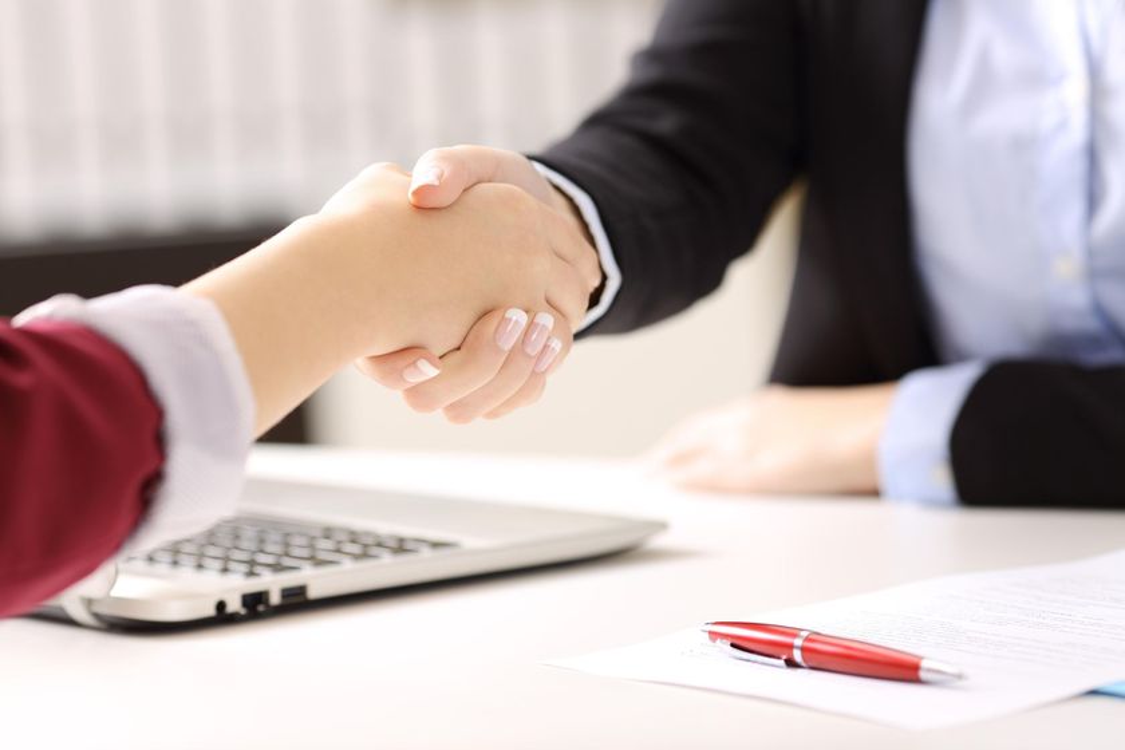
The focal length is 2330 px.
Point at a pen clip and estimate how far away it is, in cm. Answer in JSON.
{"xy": [749, 655], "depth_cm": 91.7}
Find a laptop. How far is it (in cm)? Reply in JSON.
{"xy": [340, 549], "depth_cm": 110.7}
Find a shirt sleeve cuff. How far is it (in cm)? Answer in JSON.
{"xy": [182, 397], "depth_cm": 85.1}
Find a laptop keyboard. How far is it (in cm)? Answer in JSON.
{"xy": [283, 548], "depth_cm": 110.9}
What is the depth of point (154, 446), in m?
0.84
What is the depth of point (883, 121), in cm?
153.0
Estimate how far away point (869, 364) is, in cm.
162.6
